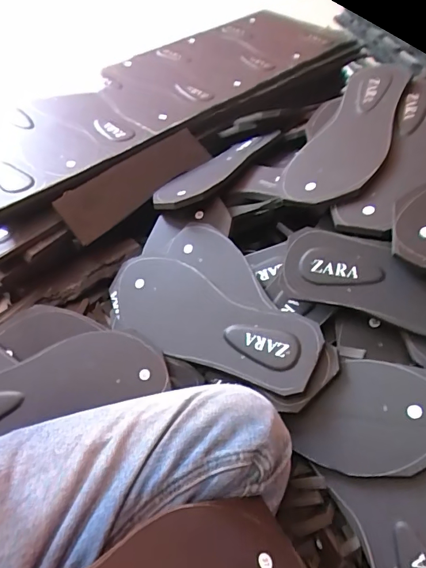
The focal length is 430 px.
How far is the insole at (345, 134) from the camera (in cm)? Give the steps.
Edges: (403, 68), (305, 204)
Actual size: about 19.4 cm
Size in pixels = sqrt((403 - 305)^2 + (204 - 68)^2) = 168 px
Distance from the camera = focal length * actual size / size in pixels = 430 * 19.4 / 168 = 49.7 cm
